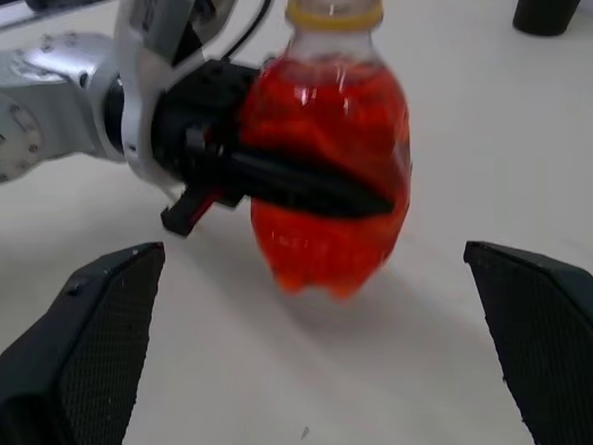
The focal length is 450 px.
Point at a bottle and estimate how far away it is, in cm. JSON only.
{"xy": [326, 103], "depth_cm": 16.9}
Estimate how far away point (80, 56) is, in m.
0.23
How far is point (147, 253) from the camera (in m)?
0.10
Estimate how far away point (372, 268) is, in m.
0.22
